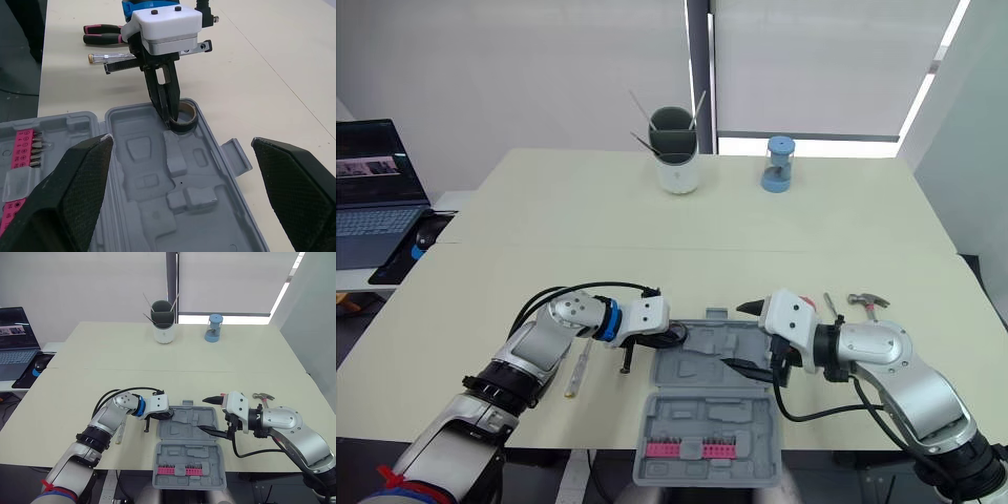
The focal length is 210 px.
Question: camera to the pliers @ <102, 36> distance pls
(a) 18 centimeters (b) 35 centimeters
Answer: b

Question: Depth of the spot at pixel <196, 103> from the viewer?
(a) 27 centimeters (b) 13 centimeters
Answer: a

Question: The spot at pixel <115, 54> is how far from the camera?
(a) 71 centimeters (b) 33 centimeters (c) 103 centimeters (d) 49 centimeters
Answer: b

Question: Give me the difference in range between the spot at pixel <290, 102> and the spot at pixel <115, 241>, the first being farther.
(a) 3 centimeters (b) 5 centimeters (c) 9 centimeters (d) 16 centimeters
Answer: d

Question: Looking at this photo, what's the depth of the spot at pixel <129, 196>?
(a) 10 centimeters (b) 5 centimeters (c) 41 centimeters (d) 20 centimeters
Answer: d

Question: Along the viewing direction, how far away is the spot at pixel <133, 224>?
(a) 18 centimeters (b) 6 centimeters (c) 10 centimeters
Answer: a

